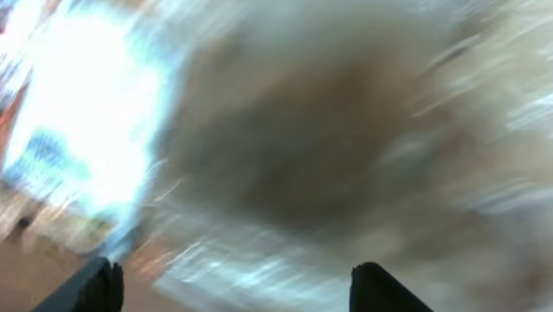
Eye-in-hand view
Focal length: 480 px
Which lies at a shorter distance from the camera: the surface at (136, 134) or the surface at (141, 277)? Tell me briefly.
Closer: the surface at (136, 134)

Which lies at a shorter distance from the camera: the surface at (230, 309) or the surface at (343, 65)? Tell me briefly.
Closer: the surface at (343, 65)

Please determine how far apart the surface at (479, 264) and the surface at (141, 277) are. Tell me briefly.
~3.9 inches

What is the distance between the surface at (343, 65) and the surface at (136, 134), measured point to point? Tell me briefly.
Roughly 2.2 inches.

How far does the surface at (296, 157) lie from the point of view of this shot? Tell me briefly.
4.8 inches from the camera.

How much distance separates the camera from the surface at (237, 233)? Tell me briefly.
Around 5.1 inches.

